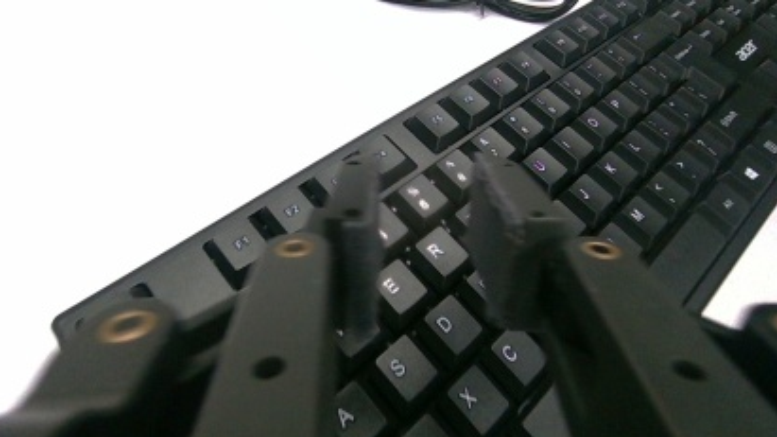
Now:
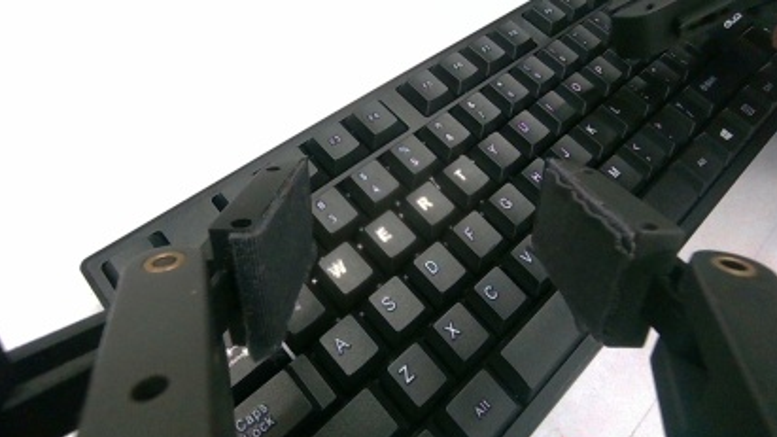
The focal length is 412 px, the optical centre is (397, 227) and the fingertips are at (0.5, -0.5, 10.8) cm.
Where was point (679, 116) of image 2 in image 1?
[701, 153]
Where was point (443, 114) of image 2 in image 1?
[454, 151]
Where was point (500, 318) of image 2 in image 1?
[518, 381]
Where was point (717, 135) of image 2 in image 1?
[742, 174]
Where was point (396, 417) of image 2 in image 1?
out of view
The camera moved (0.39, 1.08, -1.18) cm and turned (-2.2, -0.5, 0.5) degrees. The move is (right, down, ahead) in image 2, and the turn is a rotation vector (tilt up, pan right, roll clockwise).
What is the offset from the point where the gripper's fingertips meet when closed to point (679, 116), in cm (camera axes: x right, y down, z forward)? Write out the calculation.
Match in image 1: (701, 153)
Lens distortion: small
Corrected for the turn = (701, 153) rotated by (2.2, 0.5, -0.5) degrees = (708, 133)
Disparity in x = 708 - 679 = 29 px
Pixels from centre = 708 - 397 = 311 px
Depth = (focal length · move right - pixels from centre · move ahead) / disparity = (412 · 0.39 - 311 · (-1.18)) / 29 = (160.68 - (-366.98)) / 29 = 527.66 / 29 = 18.2 cm
Right of the camera ≈ 12.6 cm
Down from the camera ≈ -5.0 cm
Offset = (right, down, depth) - fingertips = (12.6, -5.0, 18.2) - (0.5, -0.5, 10.8) = (12.1, -4.5, 7.4) cm
Would the fingertips close on that exact spot? no
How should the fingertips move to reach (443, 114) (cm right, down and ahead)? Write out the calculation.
Match in image 1: (454, 151)
Lens distortion: small
Corrected for the turn = (454, 151) rotated by (2.2, 0.5, -0.5) degrees = (457, 134)
Disparity in y = 134 - 114 = 20 px
Pixels from centre = 134 - 227 = -93 px
Depth = (focal length · move down - pixels from centre · move ahead) / disparity = (412 · 1.08 - (-93) · (-1.18)) / 20 = (444.96 - 109.74) / 20 = 335.22 / 20 = 16.8 cm
Right of the camera = (x - centre x) · depth / focal length = (443 - 397) · 16.8 / 412 = 1.9 cm
Down from the camera = (y - centre y) · depth / focal length = (114 - 227) · 16.8 / 412 = -4.6 cm
Offset = (right, down, depth) - fingertips = (1.9, -4.6, 16.8) - (0.5, -0.5, 10.8) = (1.4, -4.1, 6.0) cm
Would the fingertips close on that exact spot? no
